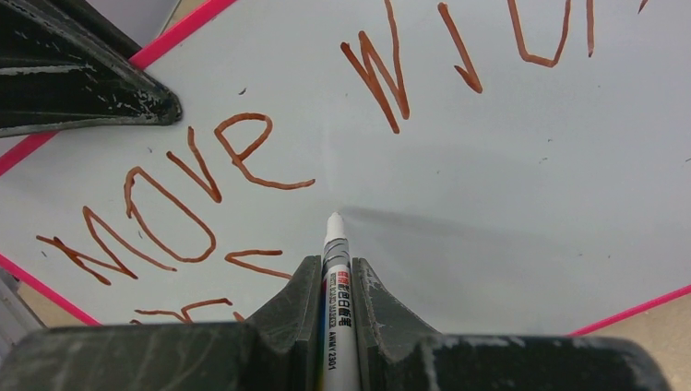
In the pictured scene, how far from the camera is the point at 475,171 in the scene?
19.4cm

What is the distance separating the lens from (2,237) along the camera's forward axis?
0.646ft

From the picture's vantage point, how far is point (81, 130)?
17.3 centimetres

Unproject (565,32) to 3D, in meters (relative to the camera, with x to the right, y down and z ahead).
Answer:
(0.090, -0.066, 0.163)

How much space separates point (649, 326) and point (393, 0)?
0.878 ft

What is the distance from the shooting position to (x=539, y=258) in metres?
0.224

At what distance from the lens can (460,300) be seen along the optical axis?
0.778ft

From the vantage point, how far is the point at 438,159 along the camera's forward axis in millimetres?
190

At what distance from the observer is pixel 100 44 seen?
0.147 metres

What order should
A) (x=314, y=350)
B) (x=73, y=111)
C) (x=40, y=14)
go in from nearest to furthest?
(x=314, y=350) < (x=40, y=14) < (x=73, y=111)

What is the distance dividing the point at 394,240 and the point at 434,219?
2.3 centimetres

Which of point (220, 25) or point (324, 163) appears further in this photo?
point (324, 163)

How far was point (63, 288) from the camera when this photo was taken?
0.710 feet

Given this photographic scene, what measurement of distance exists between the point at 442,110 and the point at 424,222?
0.060 meters

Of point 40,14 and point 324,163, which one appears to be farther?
point 324,163

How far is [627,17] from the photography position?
16.0cm

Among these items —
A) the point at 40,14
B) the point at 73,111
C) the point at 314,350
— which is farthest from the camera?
the point at 73,111

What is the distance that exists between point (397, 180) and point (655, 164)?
0.128 metres

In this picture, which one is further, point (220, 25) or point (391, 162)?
point (391, 162)

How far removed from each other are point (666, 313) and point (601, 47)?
7.86 inches

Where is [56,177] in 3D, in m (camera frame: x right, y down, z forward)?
(-0.133, -0.008, 0.183)

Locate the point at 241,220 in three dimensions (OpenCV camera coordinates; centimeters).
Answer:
(-5.2, 1.3, 20.1)

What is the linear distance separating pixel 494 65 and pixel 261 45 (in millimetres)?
97
